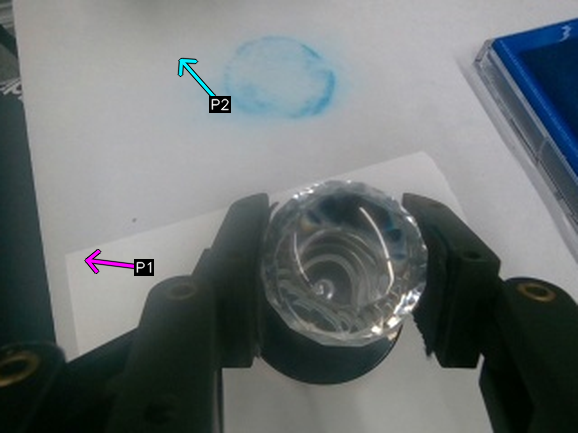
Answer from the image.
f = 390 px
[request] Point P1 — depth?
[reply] 5.6 inches
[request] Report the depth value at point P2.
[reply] 6.9 inches
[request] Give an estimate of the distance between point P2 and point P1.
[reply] 3.7 inches
